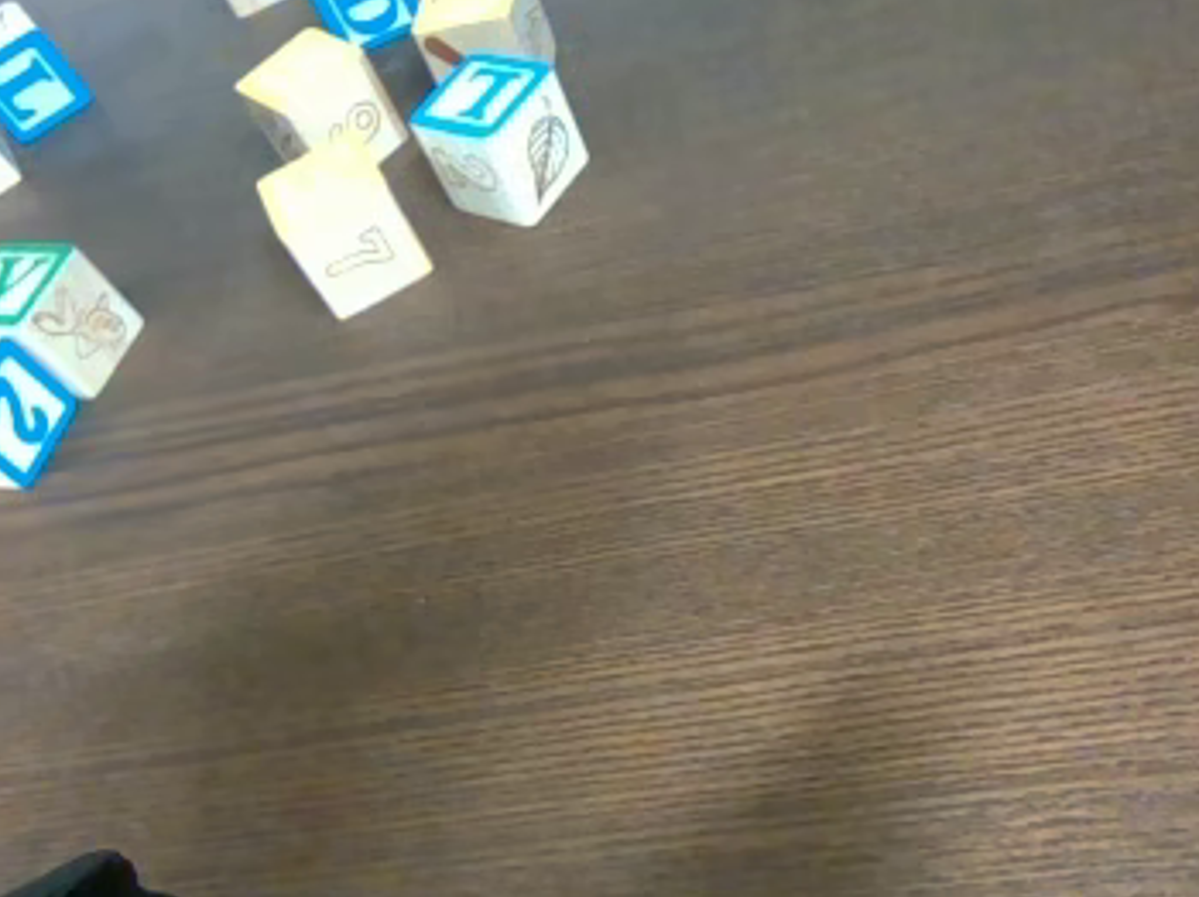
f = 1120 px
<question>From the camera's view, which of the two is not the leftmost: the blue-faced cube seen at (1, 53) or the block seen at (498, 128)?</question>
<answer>The block</answer>
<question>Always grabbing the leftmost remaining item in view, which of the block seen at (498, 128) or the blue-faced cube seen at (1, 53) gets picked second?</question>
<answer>The block</answer>
